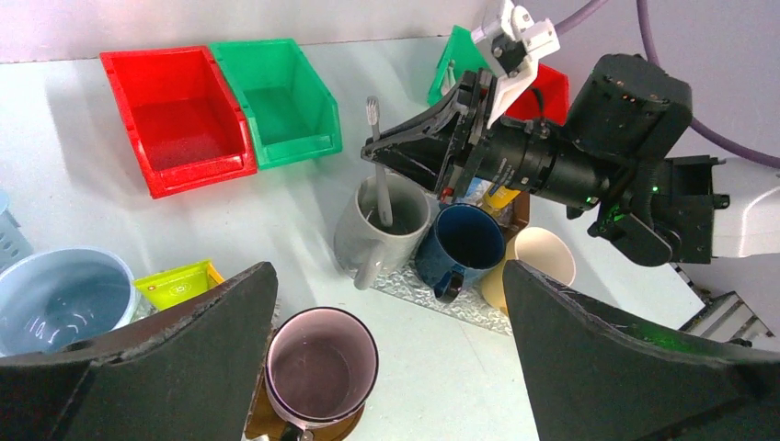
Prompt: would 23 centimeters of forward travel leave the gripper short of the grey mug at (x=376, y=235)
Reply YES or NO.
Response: NO

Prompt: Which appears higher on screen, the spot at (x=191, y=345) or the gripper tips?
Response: the gripper tips

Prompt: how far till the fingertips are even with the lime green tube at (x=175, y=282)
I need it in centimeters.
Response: 5.5 centimeters

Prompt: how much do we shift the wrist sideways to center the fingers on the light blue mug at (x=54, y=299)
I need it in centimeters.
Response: left by 28.1 centimeters

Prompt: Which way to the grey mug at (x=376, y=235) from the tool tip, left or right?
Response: left

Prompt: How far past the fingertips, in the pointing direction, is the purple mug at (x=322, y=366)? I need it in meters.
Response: 0.060 meters

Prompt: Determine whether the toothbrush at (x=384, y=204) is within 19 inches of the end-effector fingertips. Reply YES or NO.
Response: YES

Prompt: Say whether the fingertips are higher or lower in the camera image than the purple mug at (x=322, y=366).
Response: higher

